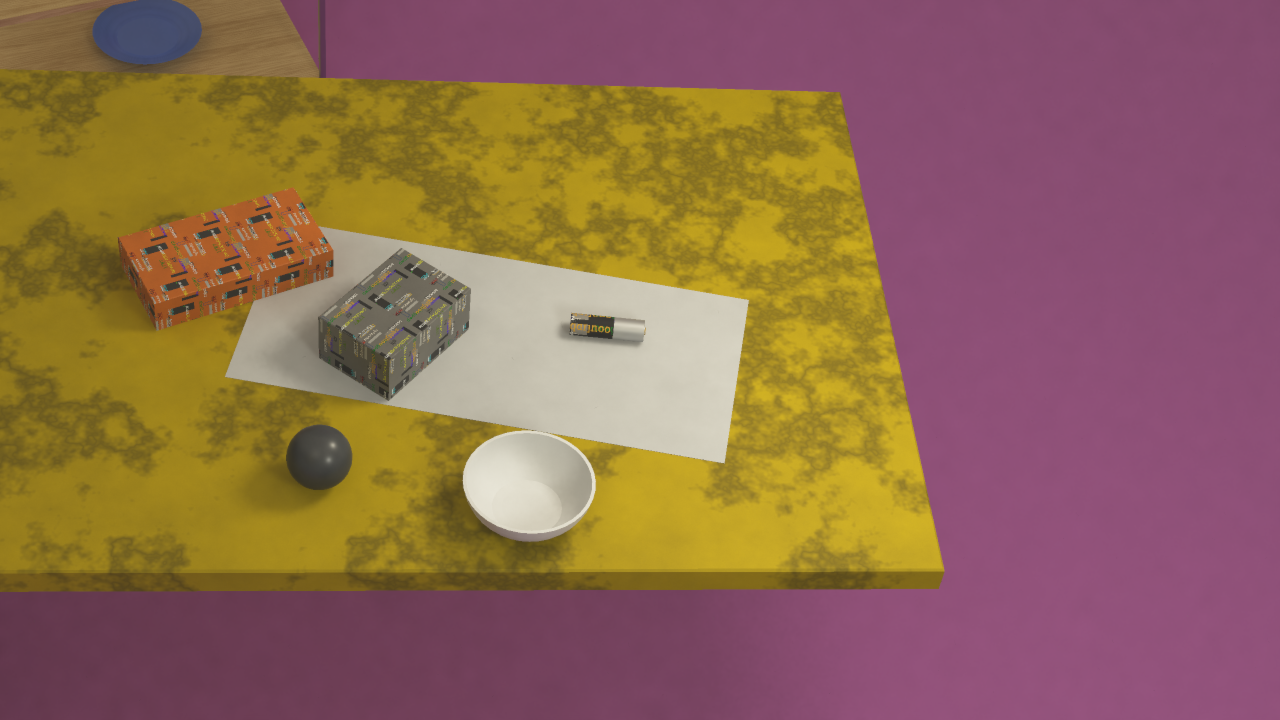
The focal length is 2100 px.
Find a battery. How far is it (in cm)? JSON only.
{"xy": [607, 327], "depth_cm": 196.4}
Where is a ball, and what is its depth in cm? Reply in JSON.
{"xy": [319, 457], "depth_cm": 178.2}
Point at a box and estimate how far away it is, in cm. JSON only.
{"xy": [225, 258], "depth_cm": 194.9}
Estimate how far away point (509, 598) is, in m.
2.589
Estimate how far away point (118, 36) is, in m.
3.214
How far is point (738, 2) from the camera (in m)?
3.455
